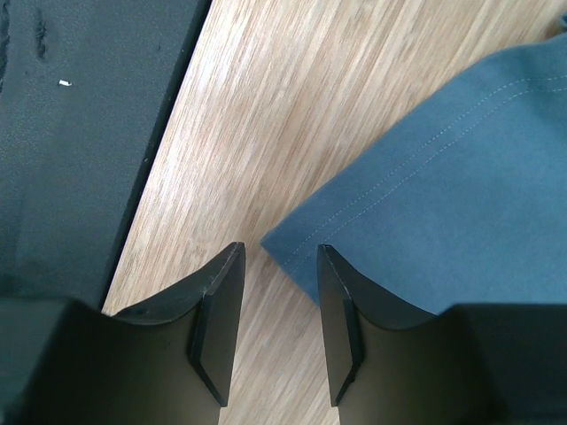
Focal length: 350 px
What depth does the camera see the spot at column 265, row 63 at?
roughly 135 mm
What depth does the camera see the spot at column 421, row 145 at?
roughly 148 mm
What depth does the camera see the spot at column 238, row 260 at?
roughly 132 mm
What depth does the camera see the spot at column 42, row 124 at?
roughly 134 mm
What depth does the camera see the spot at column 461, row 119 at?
roughly 146 mm
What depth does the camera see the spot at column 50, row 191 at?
roughly 142 mm
